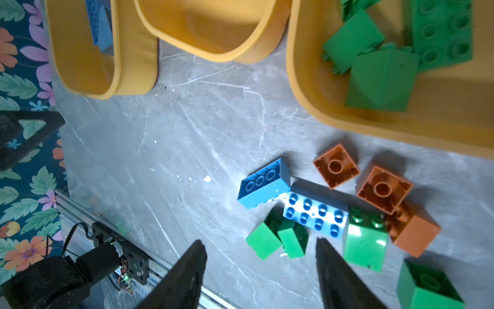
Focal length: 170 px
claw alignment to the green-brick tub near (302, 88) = Right by 3.6 cm, up by 6.7 cm
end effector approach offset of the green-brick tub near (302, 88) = 7.4 cm
